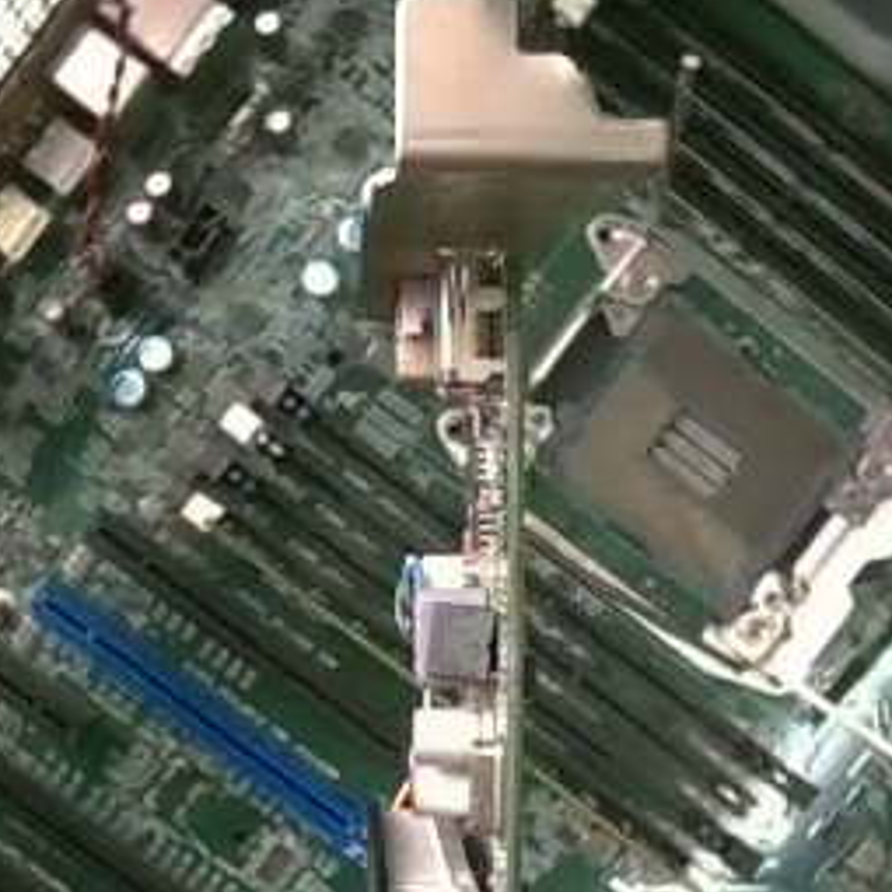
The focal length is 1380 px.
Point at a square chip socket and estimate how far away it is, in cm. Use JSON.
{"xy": [683, 446], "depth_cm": 31.6}
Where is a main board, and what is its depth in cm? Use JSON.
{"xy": [68, 760], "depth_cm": 32.0}
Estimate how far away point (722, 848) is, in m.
0.32
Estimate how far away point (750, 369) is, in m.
0.31
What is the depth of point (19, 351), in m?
0.31
